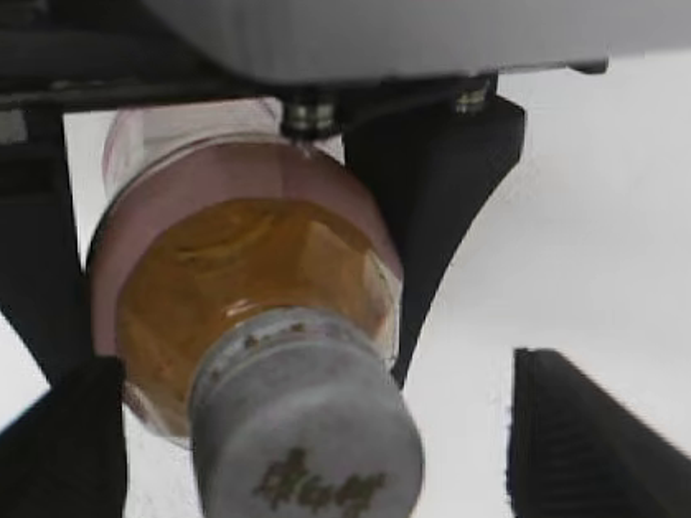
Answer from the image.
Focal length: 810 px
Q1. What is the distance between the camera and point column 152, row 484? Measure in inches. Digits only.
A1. 13.2

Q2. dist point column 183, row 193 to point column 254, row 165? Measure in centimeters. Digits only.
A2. 1.3

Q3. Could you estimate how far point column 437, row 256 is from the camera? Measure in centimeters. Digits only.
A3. 16.2

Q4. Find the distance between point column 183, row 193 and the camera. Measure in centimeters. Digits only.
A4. 13.6

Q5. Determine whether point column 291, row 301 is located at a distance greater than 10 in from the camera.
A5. no

